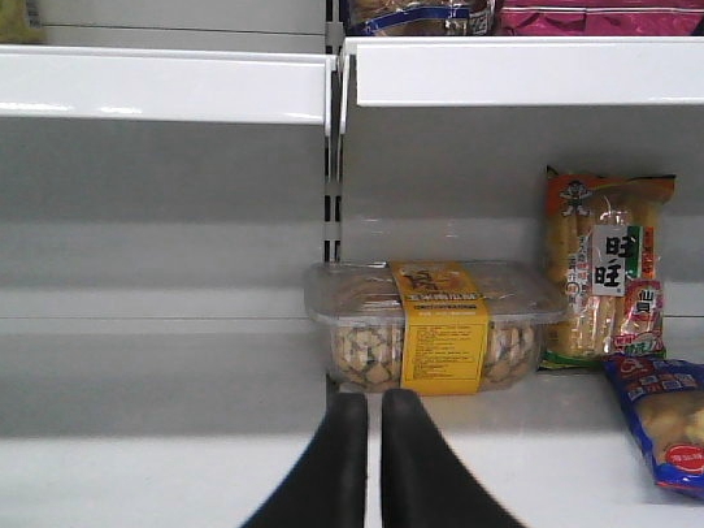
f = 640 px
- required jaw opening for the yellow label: 0.073 m
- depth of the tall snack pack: 0.644 m
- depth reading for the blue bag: 0.490 m
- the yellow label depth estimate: 0.552 m
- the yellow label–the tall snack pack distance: 0.211 m
